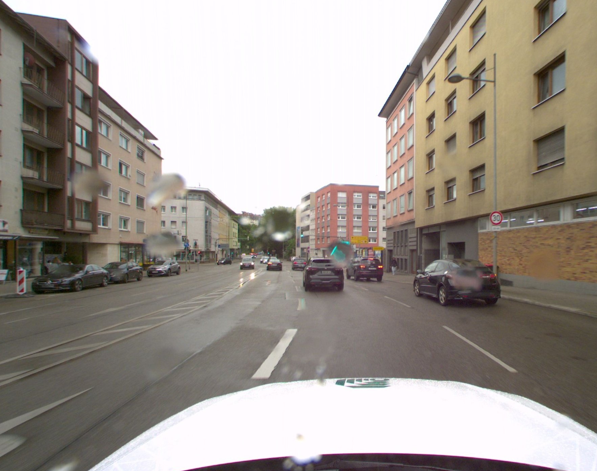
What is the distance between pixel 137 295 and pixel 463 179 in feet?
58.6

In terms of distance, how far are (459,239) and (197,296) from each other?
15352mm

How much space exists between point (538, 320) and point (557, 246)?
6863 mm

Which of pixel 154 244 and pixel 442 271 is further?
pixel 154 244

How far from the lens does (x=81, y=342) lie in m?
6.90

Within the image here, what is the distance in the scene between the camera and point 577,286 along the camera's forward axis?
10304mm

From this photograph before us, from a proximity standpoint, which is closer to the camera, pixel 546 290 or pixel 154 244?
pixel 546 290

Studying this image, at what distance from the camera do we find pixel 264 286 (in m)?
18.6

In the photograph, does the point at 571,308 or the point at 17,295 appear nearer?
the point at 571,308

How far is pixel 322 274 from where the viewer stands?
14515 mm

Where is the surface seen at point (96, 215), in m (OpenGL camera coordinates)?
(-16.65, 1.53, -31.83)

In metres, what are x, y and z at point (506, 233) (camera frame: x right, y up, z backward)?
(10.25, 0.13, -14.60)

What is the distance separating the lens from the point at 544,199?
38.0ft

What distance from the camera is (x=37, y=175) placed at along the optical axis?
25.2m

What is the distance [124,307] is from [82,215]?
897 inches

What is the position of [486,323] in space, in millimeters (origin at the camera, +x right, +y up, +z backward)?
(4191, -1942, -6603)

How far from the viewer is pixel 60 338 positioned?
7.38 m

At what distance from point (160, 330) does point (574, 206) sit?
45.7ft

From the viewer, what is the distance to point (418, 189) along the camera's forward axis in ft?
84.7

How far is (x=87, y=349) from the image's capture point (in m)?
6.42

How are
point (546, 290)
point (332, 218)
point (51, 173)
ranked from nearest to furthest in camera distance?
point (546, 290) → point (51, 173) → point (332, 218)

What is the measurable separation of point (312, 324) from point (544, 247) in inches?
432

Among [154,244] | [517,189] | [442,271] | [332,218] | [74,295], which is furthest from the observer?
[332,218]
